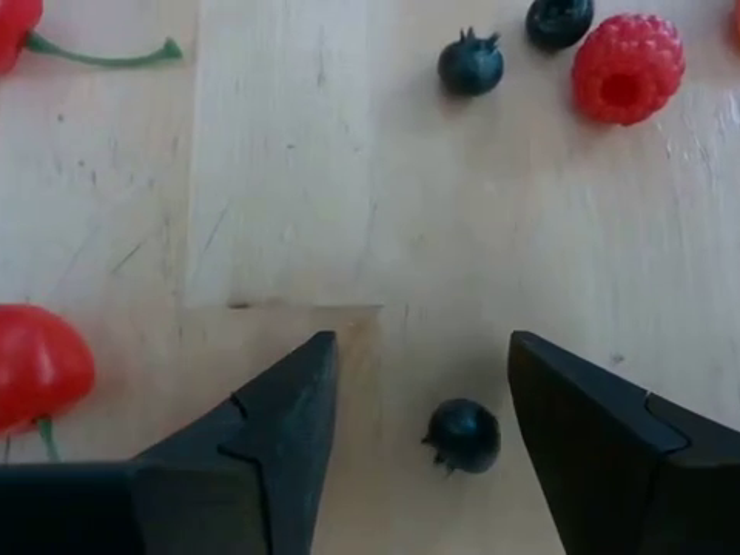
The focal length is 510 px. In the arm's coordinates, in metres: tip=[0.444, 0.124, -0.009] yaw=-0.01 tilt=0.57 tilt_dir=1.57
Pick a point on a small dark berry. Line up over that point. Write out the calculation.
Small dark berry: at (463, 435)
Going straight down, the gripper lands at: (434, 362)
Gap right in the picture ≈ 0.005 m
Gap up in the picture ≈ -0.015 m
Picture right, in the arm's axes = (cos(yaw), sin(yaw)) = (cos(-0.01), sin(-0.01)) = (1.000, -0.010)
Picture up, in the arm's axes = (-sin(yaw), cos(yaw)) = (0.010, 1.000)
Move = gap right · picture right + gap up · picture up = 0.005 · (1.000, -0.010) + (-0.015) · (0.010, 1.000) = (0.005, -0.015) m
New position = tip + move = (0.444, 0.124) + (0.005, -0.015) = (0.449, 0.109) m
Distance to move = √(0.005² + (-0.015)²) = 0.016 m
Lined up before moving (within 0.02 m)? 0.016 < 0.02, so yes
